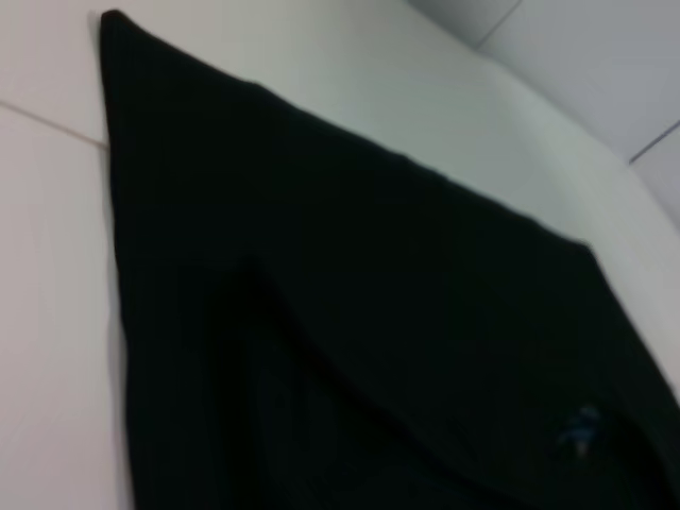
<question>Could you figure out which of the spot at 664,330 and the spot at 435,264 is farther away?</question>
<answer>the spot at 664,330</answer>
<question>Could you figure out which of the spot at 595,236 and the spot at 200,421 is farther away?</question>
<answer>the spot at 595,236</answer>
<question>Could you figure out which of the spot at 322,418 and the spot at 529,390 is farther away?</question>
<answer>the spot at 529,390</answer>
<question>is the spot at 208,401 further away than 10 cm from cam
Write 1 for yes and 0 for no.</question>
<answer>1</answer>
